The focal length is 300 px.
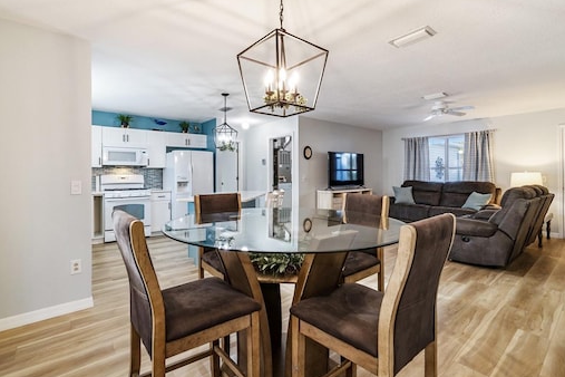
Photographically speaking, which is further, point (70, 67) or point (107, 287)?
point (107, 287)

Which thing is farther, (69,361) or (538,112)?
(538,112)

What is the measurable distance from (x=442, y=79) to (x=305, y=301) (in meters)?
3.51

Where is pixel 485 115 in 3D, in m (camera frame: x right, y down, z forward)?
(4.08, -1.48, 5.87)

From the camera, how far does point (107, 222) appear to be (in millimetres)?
5081

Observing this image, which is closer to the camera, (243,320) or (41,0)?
(243,320)

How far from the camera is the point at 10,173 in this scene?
230 centimetres

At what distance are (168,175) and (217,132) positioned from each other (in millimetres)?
1981

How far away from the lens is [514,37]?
2.51 m

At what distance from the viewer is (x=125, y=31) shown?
94.8 inches

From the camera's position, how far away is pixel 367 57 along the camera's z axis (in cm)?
295

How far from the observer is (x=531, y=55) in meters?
2.89

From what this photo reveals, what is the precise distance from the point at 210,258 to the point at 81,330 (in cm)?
119

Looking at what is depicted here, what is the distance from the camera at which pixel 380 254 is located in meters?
2.11

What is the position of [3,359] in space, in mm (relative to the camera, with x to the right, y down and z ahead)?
(-1777, 1085, 1947)

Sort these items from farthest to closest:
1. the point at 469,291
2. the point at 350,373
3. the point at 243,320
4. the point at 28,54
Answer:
the point at 469,291 → the point at 28,54 → the point at 350,373 → the point at 243,320

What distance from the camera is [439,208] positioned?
19.2ft

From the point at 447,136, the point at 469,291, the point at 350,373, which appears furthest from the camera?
the point at 447,136

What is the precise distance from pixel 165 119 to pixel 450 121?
20.6 feet

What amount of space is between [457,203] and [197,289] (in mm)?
5995

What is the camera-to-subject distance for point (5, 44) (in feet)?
7.32

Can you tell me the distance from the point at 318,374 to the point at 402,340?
73 cm

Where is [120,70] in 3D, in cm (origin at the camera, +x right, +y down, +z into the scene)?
(-186, -136, 334)
